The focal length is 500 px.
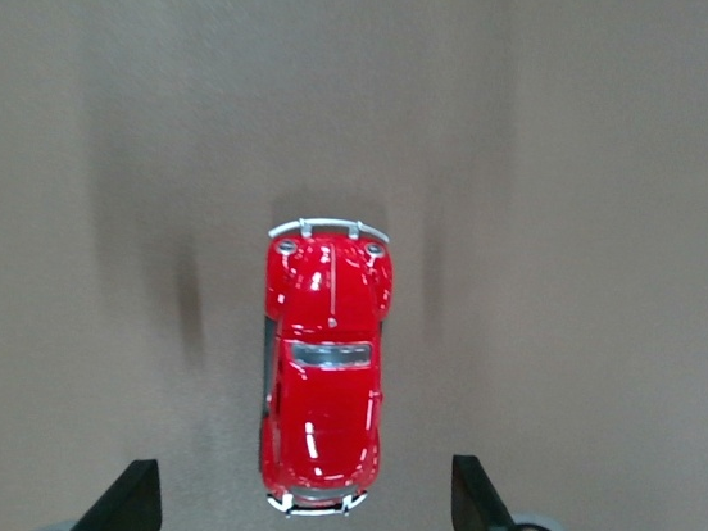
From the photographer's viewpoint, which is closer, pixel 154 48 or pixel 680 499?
pixel 154 48

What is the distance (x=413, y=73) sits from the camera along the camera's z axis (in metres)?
0.18

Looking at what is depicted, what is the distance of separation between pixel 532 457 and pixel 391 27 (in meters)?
0.18

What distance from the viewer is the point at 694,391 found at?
0.22 metres

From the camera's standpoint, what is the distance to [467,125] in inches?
7.21

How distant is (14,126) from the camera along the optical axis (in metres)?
0.16

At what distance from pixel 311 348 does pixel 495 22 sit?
0.13m

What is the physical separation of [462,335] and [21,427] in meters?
0.17

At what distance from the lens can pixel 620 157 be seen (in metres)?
0.20

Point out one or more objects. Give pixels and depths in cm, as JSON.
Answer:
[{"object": "red beetle toy", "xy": [323, 384], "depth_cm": 15.4}]

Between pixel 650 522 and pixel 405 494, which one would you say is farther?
pixel 650 522

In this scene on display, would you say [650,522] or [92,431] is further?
[650,522]

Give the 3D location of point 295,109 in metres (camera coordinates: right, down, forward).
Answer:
(-0.020, -0.053, 0.172)

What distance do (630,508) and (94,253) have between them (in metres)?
0.25

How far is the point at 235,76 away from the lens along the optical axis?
0.17 meters

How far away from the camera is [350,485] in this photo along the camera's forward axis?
0.529ft

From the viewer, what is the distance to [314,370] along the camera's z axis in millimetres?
153

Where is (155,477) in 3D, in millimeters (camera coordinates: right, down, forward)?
(-59, 63, 144)
